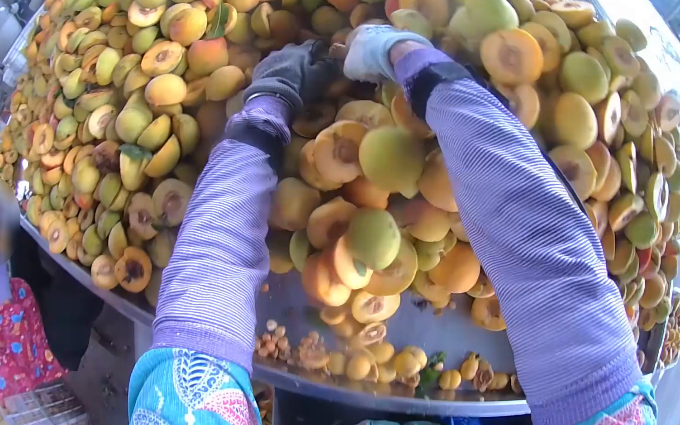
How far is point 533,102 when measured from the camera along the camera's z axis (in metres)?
0.207

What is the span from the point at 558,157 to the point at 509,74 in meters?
0.099

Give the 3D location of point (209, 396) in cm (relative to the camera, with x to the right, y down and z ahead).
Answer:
(-7.3, 10.1, 11.6)

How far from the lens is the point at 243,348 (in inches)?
6.20

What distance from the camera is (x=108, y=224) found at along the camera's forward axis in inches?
13.09

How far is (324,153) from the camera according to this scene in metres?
0.268

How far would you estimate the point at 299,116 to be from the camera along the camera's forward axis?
356mm

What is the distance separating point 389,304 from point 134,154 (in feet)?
1.342

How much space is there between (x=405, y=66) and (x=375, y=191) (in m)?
0.134

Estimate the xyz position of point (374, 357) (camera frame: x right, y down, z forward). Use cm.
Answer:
(4.5, 18.8, 32.5)

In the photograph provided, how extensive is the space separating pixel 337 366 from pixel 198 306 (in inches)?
9.09

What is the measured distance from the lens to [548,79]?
23.1 centimetres

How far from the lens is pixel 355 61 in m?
0.274

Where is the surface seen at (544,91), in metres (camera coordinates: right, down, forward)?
(0.232, -0.139, 0.231)

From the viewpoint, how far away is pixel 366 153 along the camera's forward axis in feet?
0.838

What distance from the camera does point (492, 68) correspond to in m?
0.227
